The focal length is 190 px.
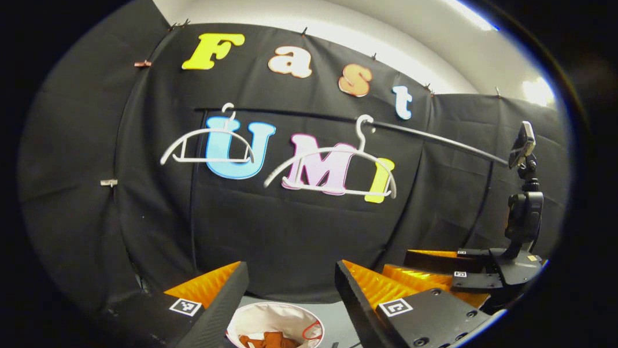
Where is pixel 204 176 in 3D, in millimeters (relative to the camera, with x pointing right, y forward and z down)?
(-492, 774, 11)

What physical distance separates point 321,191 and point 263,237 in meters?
0.416

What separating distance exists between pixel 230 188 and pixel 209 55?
31.93 inches

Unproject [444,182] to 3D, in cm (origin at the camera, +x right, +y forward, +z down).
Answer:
(89.8, 97.6, 5.2)

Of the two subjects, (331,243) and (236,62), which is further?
(331,243)

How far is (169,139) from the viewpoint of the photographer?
695 millimetres

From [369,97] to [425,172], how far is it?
0.685 metres

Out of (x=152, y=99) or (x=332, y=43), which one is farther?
(x=332, y=43)

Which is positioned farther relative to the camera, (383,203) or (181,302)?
(383,203)

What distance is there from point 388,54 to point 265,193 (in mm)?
1410

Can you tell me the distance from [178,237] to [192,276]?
1.137ft

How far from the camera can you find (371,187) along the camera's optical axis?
3.462ft

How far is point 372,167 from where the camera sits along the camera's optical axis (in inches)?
40.64

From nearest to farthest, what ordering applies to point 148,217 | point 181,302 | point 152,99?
point 181,302 → point 152,99 → point 148,217

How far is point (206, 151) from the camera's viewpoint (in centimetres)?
76.0

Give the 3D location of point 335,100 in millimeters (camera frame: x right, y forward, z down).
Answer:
(146, 913, -446)

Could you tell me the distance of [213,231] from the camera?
82.9cm

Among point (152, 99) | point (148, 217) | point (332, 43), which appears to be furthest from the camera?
point (332, 43)

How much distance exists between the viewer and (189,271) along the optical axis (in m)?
0.833

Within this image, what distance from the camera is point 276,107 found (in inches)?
32.58

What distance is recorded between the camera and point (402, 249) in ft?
3.575

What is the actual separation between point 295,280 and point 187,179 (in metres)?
0.921

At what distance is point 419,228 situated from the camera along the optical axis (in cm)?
104.5
